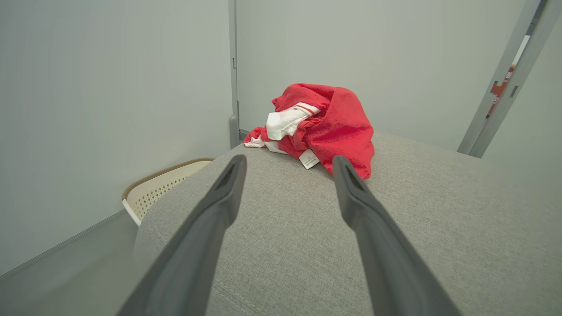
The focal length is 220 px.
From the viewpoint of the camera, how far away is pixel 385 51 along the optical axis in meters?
0.716

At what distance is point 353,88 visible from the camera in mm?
811

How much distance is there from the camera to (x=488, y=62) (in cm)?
59.8

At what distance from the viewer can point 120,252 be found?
570mm

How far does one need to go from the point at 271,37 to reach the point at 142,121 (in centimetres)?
60.8

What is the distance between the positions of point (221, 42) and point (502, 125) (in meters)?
0.928

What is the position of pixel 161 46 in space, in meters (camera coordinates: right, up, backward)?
(-0.309, 0.274, -0.547)

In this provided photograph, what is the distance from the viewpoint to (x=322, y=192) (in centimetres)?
30.7

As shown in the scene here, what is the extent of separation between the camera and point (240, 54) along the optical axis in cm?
98.1

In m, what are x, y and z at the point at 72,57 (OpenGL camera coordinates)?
(-0.413, 0.187, -0.405)

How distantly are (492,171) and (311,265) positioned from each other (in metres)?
0.401

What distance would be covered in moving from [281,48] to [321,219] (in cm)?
80.7

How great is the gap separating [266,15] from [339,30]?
31.1 centimetres

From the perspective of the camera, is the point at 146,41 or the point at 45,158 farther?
the point at 146,41

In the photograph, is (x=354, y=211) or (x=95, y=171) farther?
(x=95, y=171)

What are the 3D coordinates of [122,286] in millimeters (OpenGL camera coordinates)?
(-378, -323, -494)

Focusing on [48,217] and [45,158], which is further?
[48,217]

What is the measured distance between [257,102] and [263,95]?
0.055 m

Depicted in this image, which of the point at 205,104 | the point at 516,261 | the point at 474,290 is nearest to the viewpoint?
the point at 474,290

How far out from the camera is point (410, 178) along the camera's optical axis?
1.117ft

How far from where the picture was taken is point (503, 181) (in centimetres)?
35.1

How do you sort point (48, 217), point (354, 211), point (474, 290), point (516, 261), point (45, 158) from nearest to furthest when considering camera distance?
1. point (354, 211)
2. point (474, 290)
3. point (516, 261)
4. point (45, 158)
5. point (48, 217)

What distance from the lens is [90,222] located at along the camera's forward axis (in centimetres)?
53.1
